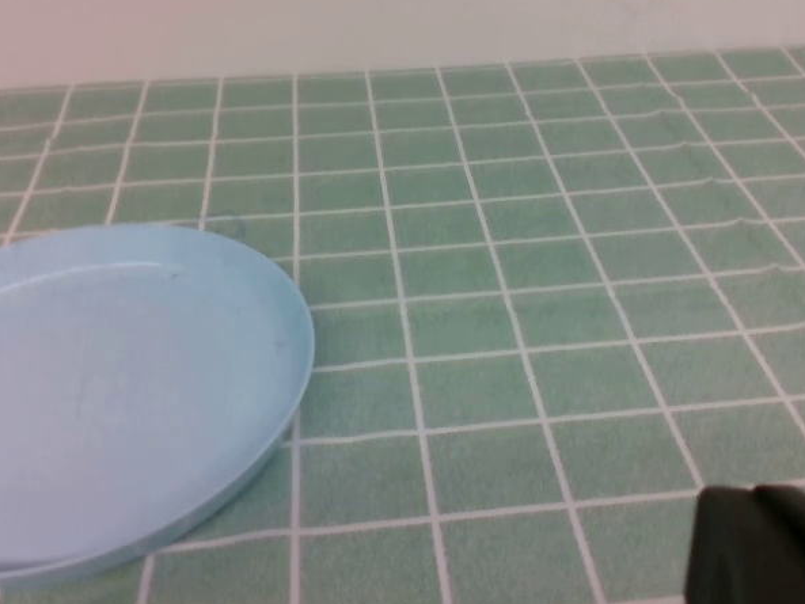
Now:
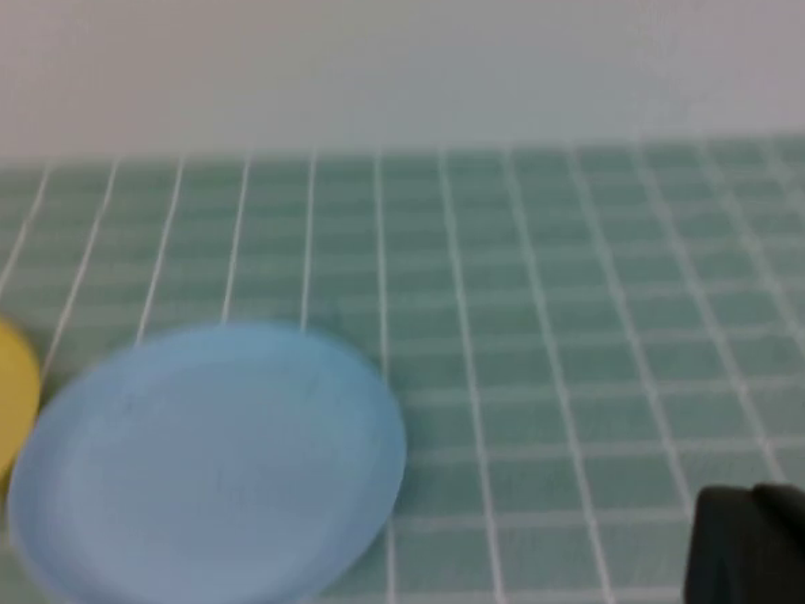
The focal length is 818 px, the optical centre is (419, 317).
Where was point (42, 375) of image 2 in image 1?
out of view
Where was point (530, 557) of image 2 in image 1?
[474, 471]
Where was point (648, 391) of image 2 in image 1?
[613, 290]
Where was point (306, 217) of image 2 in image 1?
[208, 131]
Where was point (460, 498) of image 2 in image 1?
[386, 409]
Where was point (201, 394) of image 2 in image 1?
[60, 305]
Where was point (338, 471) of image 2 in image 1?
[230, 383]
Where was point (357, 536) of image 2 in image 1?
[250, 454]
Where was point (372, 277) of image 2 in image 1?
[284, 186]
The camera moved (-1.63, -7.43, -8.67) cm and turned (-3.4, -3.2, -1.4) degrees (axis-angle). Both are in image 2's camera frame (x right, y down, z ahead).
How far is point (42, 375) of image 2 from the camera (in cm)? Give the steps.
Match in image 1: out of view, so can't triangulate
Depth by eye ≈ 47.9 cm
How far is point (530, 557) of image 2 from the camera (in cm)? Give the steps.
Match in image 1: (474, 471)
Lens distortion: small
Without the rotation = (474, 471) rotated by (3.4, 3.2, 1.4) degrees = (516, 424)
Disparity in y = 424 − 557 = -133 px
Pixels from centre = 424 − 317 = 107 px
Depth = (focal length × move down − pixels from centre × move ahead) ÷ disparity = (818 × (-7.43) − 107 × (-8.67)) ÷ (-133) = (-6077.74 − (-927.69)) ÷ (-133) = -5150.05 ÷ (-133) = 38.7 cm
